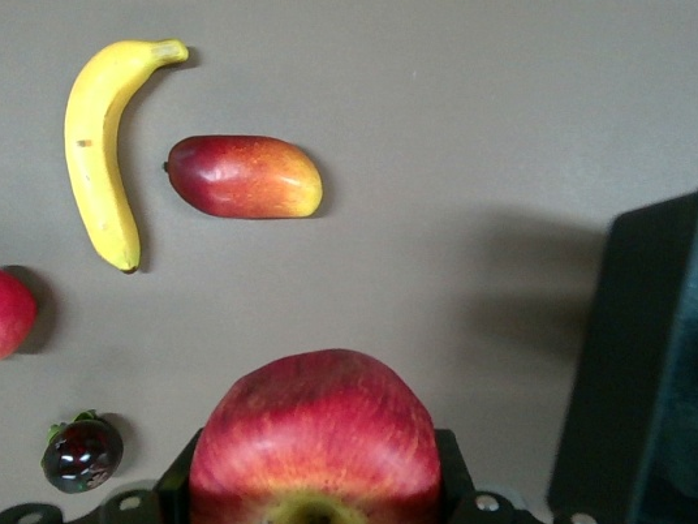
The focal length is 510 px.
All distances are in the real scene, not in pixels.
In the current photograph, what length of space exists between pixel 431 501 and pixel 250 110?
371mm

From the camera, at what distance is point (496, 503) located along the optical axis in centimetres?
11.0

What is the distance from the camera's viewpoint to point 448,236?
1.405ft

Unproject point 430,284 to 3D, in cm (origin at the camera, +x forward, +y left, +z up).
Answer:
(43.3, -7.0, -2.0)

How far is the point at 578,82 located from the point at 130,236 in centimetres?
38.8

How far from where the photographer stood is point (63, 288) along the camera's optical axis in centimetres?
44.9

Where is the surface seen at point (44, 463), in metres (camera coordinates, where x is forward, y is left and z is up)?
(0.418, 0.255, -0.169)

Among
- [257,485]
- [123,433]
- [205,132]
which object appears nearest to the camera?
[257,485]

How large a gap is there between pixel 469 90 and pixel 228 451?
1.220 feet

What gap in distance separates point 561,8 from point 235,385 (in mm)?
410

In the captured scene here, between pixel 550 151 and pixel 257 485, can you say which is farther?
pixel 550 151

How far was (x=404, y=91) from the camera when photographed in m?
0.418

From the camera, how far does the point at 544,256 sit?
1.397 ft

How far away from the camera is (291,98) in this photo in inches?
16.66

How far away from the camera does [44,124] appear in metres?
0.435

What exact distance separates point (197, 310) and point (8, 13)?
0.292 meters

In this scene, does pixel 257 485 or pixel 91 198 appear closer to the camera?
pixel 257 485

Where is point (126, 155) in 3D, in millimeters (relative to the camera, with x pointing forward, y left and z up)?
(435, 190, 91)

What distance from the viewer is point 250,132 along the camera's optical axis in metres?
0.428

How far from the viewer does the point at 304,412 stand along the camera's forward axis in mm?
122

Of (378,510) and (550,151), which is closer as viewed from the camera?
(378,510)

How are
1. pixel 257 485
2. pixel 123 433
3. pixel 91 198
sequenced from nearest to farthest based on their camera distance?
pixel 257 485, pixel 91 198, pixel 123 433

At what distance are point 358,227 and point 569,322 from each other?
199mm
